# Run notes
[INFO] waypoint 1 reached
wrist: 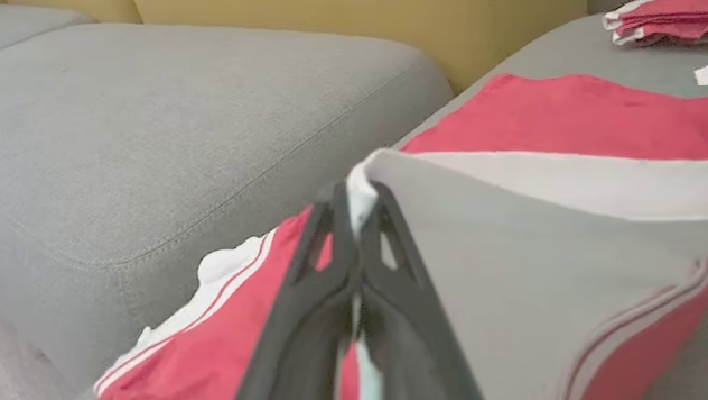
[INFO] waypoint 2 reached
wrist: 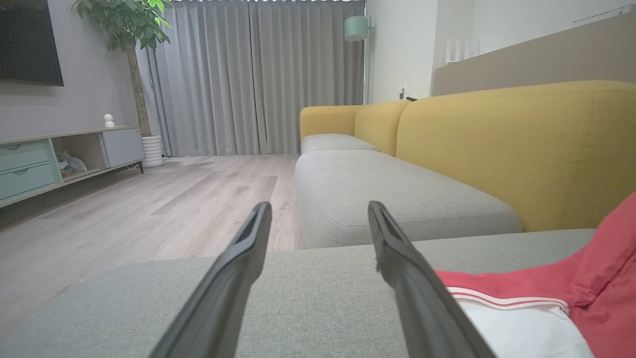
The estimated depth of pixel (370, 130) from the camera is 2.11 metres.
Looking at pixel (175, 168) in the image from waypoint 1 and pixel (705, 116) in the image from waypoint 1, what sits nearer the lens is pixel (705, 116) in the image from waypoint 1.
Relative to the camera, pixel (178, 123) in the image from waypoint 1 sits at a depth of 0.62 metres.
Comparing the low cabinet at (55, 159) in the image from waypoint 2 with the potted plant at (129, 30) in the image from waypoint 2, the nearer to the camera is the low cabinet.
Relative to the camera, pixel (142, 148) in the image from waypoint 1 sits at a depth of 0.59 metres.
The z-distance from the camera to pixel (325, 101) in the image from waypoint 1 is 0.63 metres.
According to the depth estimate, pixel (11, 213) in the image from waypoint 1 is 0.59 metres from the camera.
